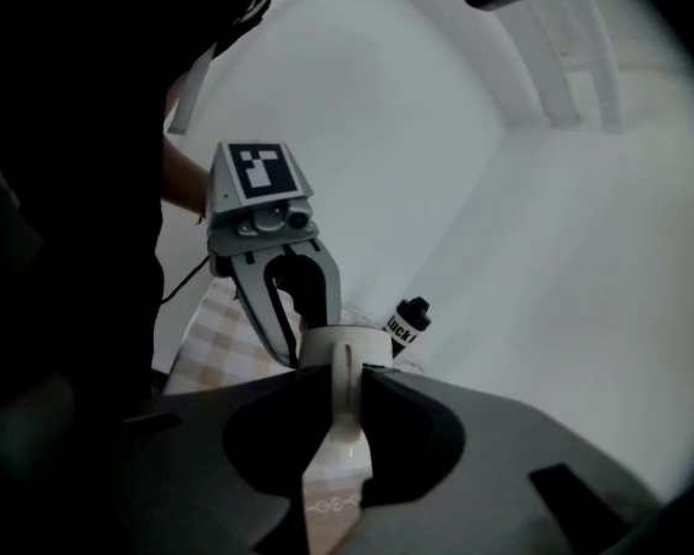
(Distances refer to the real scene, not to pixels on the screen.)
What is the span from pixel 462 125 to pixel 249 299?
875mm

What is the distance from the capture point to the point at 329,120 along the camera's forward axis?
42.4cm

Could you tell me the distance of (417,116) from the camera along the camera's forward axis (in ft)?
1.531

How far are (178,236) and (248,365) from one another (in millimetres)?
558

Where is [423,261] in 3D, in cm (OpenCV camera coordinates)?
(32.5, -6.6, 74.2)

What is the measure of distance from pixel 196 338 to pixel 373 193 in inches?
23.16

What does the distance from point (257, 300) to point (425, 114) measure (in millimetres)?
739

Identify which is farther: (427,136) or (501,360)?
(427,136)

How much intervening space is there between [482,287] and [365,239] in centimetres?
42.0

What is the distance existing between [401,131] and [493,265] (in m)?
0.524

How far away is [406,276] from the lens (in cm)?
75.4

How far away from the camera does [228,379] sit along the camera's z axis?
216mm

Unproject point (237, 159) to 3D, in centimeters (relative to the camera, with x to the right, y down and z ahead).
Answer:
(-8.6, -9.2, 11.6)

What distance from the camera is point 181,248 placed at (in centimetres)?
51.1

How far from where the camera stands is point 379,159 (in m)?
0.512

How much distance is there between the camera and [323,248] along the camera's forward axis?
0.620 ft

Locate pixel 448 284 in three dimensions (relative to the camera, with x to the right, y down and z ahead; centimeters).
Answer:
(36.9, 2.8, 62.1)

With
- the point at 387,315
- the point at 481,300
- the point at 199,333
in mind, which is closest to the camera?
the point at 199,333

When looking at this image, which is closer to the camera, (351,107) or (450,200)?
(351,107)

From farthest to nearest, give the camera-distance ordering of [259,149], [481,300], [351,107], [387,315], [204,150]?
1. [387,315]
2. [481,300]
3. [351,107]
4. [204,150]
5. [259,149]

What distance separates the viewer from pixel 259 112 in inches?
14.31

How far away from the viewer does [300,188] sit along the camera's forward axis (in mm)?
154

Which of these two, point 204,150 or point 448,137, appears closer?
point 204,150
